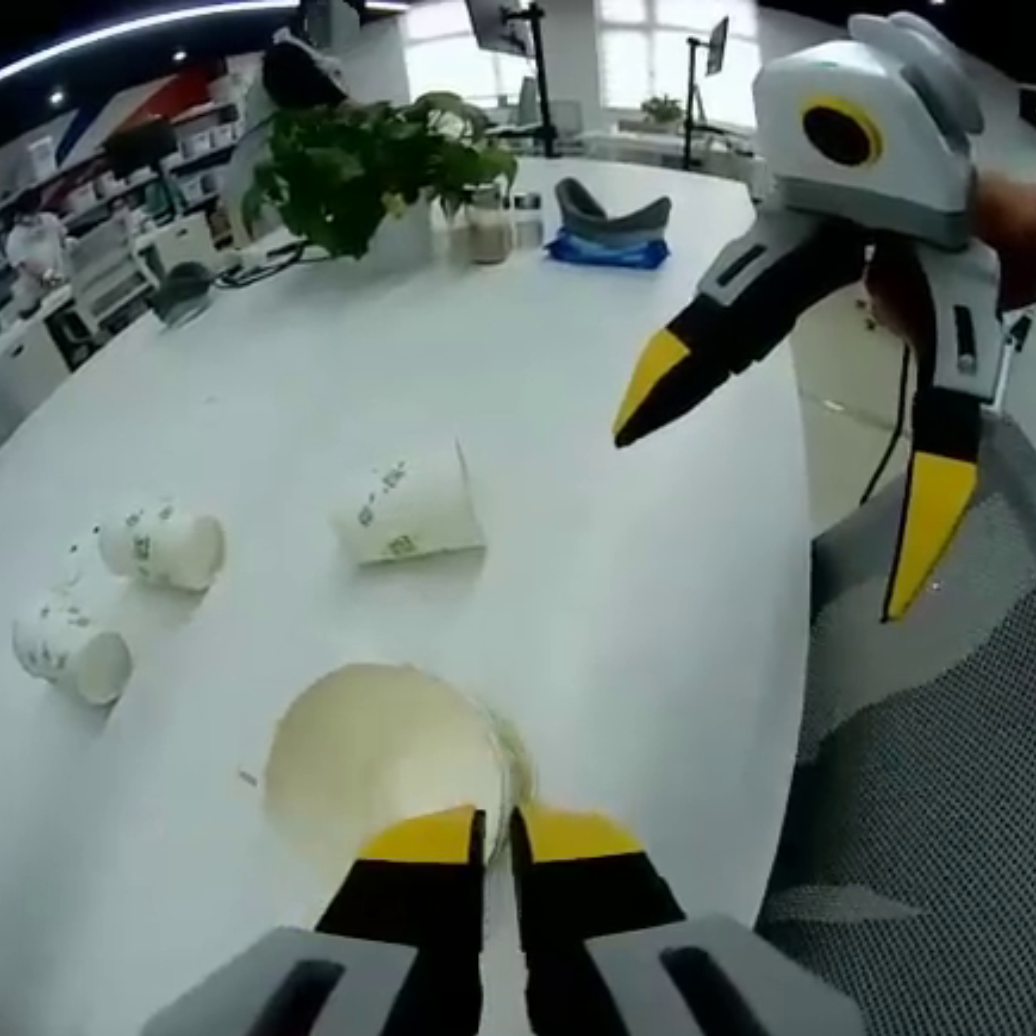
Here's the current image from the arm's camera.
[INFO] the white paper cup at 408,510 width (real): 0.06 metres.
